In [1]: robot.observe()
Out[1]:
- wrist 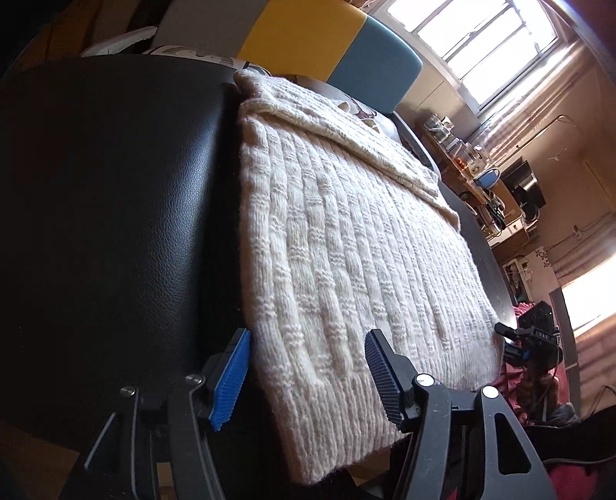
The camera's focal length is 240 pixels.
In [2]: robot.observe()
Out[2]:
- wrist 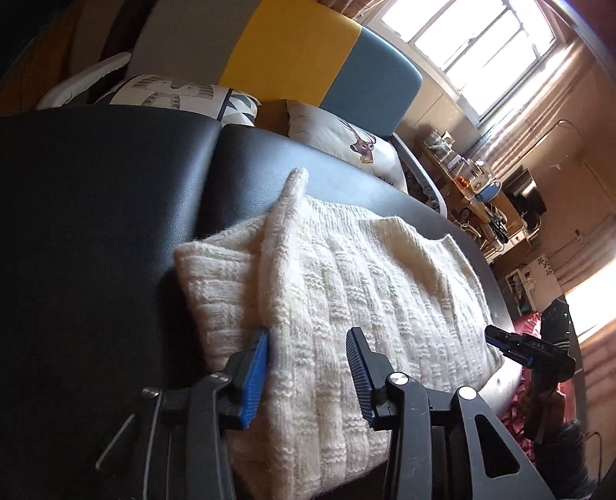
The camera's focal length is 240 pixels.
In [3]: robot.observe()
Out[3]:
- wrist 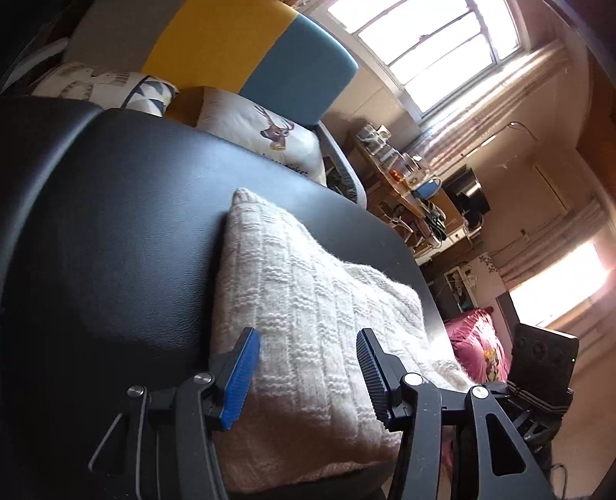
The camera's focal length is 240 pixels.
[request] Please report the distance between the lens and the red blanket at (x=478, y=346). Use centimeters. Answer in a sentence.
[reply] Seen from the camera, the red blanket at (x=478, y=346) lies at a depth of 84.4 cm.
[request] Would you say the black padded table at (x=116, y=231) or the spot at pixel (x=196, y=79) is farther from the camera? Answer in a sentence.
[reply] Comparing the black padded table at (x=116, y=231) with the spot at pixel (x=196, y=79), the object at greater depth is the spot at pixel (x=196, y=79).
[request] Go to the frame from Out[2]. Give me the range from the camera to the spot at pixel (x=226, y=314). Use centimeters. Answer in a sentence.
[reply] The spot at pixel (x=226, y=314) is at a depth of 13.6 cm.
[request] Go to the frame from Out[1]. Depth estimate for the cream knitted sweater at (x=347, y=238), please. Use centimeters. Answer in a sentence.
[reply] The cream knitted sweater at (x=347, y=238) lies at roughly 19.2 cm from the camera.
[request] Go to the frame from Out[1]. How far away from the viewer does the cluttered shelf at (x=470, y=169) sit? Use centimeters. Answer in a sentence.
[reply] The depth at the cluttered shelf at (x=470, y=169) is 127.6 cm.
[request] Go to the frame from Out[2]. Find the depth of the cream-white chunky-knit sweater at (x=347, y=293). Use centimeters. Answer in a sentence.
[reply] The depth at the cream-white chunky-knit sweater at (x=347, y=293) is 19.0 cm.
